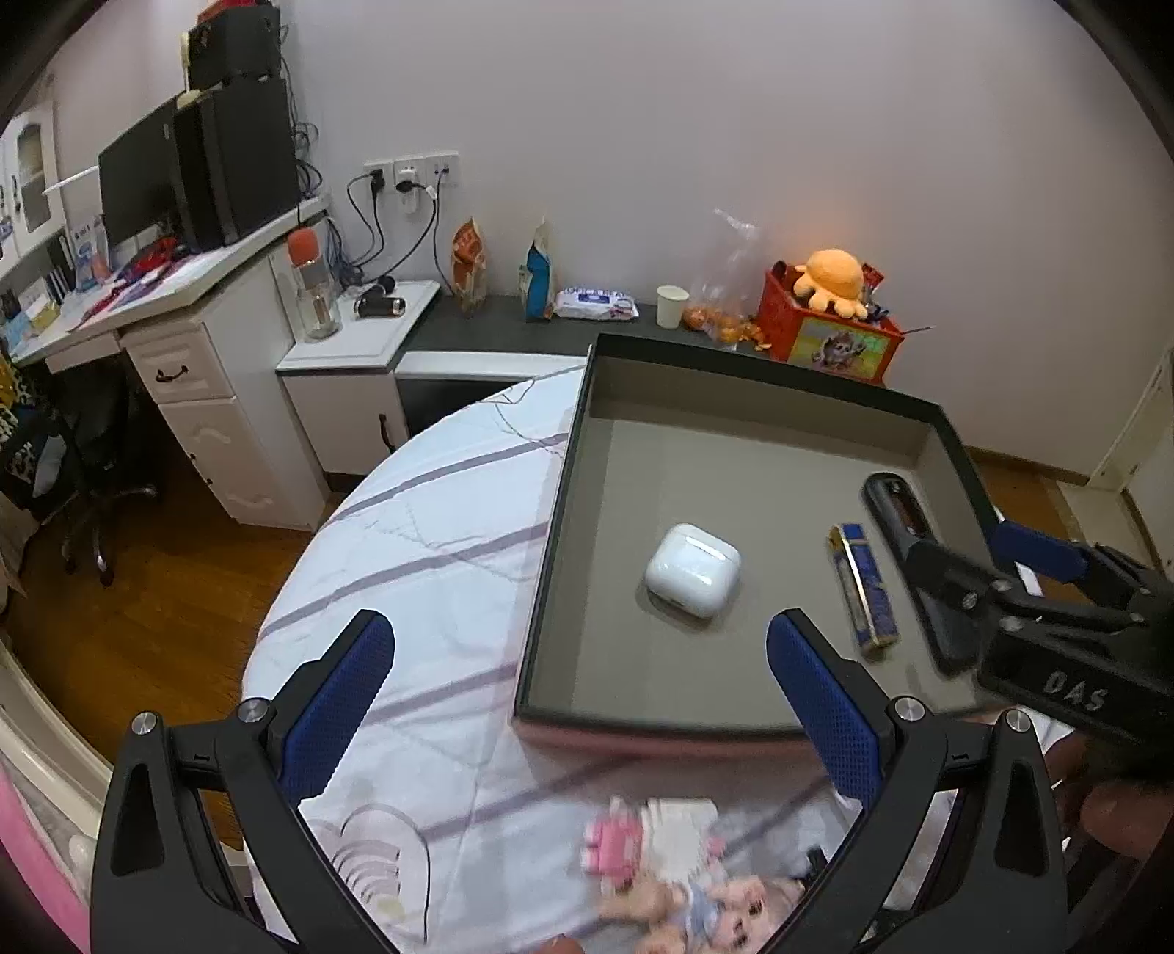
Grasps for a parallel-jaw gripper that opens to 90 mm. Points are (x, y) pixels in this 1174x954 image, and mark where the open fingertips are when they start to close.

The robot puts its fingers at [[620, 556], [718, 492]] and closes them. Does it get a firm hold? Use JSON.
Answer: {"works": false, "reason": "slips"}

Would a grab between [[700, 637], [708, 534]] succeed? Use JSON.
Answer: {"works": true}

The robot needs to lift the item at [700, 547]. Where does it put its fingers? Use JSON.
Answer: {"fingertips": [[637, 549], [744, 606]]}

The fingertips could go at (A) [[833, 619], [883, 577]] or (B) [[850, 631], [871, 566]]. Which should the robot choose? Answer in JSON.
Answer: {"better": "A", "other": "slips"}

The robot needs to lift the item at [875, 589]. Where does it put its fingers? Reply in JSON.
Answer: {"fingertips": [[825, 590], [894, 602]]}

